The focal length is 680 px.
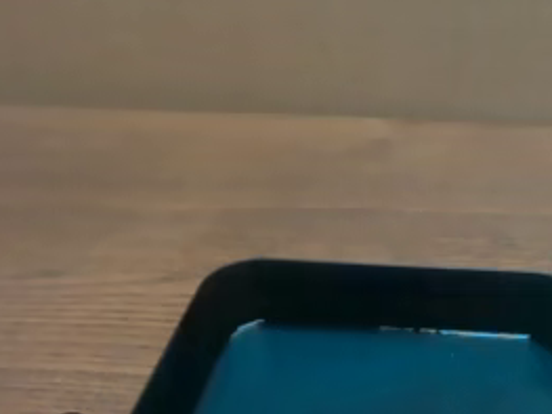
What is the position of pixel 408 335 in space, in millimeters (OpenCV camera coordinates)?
(70, 68, 355)

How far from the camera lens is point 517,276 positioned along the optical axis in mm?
322

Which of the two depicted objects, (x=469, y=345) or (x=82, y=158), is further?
(x=82, y=158)

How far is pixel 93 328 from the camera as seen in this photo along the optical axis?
0.395 metres

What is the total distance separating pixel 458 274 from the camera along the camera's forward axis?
33.0 centimetres

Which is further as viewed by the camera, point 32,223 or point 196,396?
point 32,223

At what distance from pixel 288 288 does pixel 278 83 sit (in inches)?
12.44

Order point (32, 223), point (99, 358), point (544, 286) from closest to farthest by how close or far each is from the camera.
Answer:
point (544, 286) → point (99, 358) → point (32, 223)

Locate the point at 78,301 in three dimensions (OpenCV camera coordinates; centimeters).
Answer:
(-10.7, 5.3, 41.9)

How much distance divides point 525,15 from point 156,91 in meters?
0.342

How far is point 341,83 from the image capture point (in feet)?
2.026

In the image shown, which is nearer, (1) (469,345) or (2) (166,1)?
(1) (469,345)

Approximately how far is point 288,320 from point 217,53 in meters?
0.336

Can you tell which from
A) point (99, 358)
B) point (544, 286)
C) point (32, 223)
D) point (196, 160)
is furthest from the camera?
point (196, 160)

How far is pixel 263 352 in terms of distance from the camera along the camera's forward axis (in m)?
0.358

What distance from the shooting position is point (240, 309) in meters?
0.366

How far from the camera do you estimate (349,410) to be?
1.039 feet

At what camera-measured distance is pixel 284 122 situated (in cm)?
61.5

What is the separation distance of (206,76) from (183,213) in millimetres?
198

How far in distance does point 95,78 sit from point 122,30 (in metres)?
0.057

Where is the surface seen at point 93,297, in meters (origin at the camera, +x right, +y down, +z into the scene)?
(-0.100, 0.051, 0.420)

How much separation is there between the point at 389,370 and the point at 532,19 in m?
0.355

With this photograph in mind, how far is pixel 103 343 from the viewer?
1.257 ft
